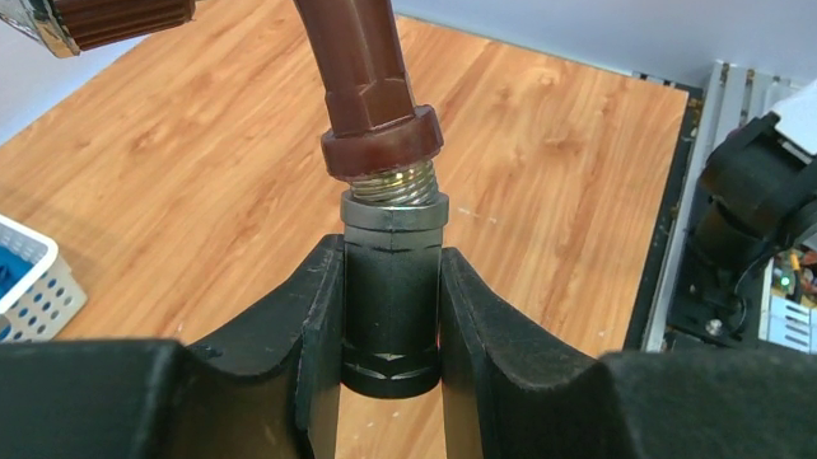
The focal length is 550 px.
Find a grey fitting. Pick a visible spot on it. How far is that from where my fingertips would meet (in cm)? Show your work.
Where the fingertips would meet: at (395, 255), depth ~ 14.9 cm
Grey fitting: at (393, 233), depth ~ 11.9 cm
Forward = object depth - fingertip depth = 11.9 - 14.9 = -3.0 cm
Right of the fingertips ~ 0.0 cm
Down from the fingertips ~ -0.9 cm
Distance = sqrt(forward**2 + right**2 + down**2) = sqrt((-3.0)**2 + 0.0**2 + (-0.9)**2) = 3.1 cm
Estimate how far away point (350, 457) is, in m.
0.413
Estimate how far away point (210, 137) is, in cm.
64.1
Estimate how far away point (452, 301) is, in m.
0.103
